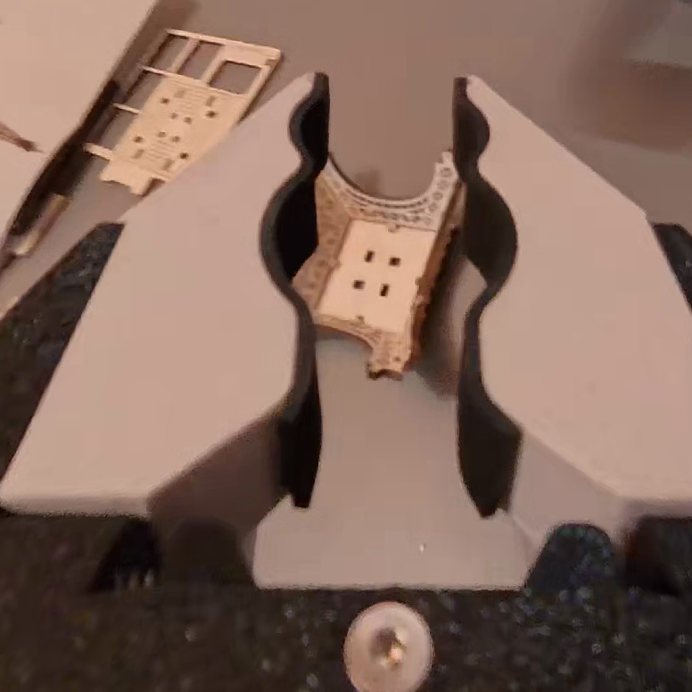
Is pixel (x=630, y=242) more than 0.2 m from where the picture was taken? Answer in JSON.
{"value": false}
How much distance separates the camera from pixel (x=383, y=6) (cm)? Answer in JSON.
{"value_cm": 30.0}
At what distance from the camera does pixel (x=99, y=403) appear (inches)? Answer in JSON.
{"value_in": 3.0}
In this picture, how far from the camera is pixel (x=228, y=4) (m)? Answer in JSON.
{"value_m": 0.353}
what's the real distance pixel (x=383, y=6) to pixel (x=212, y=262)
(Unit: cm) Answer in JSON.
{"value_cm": 25.6}
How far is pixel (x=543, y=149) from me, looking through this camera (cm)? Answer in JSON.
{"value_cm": 10.5}
